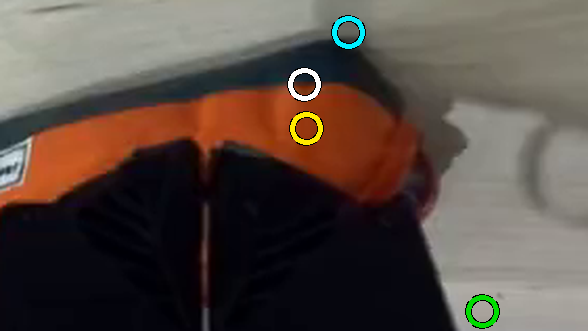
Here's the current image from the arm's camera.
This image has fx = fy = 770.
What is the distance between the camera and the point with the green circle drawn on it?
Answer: Along the camera's viewing axis, the point with the green circle drawn on it is 32.3 centimetres out.
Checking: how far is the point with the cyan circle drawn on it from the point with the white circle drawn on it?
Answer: The real-world distance between the point with the cyan circle drawn on it and the point with the white circle drawn on it is approximately 2.9 centimetres.
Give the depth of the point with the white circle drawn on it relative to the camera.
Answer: The range from the camera to the point with the white circle drawn on it is 26.6 centimetres.
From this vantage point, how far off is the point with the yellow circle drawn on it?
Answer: Seen from the camera, the point with the yellow circle drawn on it lies at a depth of 25.8 centimetres.
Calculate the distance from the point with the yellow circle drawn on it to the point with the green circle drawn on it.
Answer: The direct distance between the point with the yellow circle drawn on it and the point with the green circle drawn on it works out to 11.9 centimetres.
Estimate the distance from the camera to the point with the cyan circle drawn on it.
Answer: From the lens, the point with the cyan circle drawn on it is about 28.0 centimetres away.
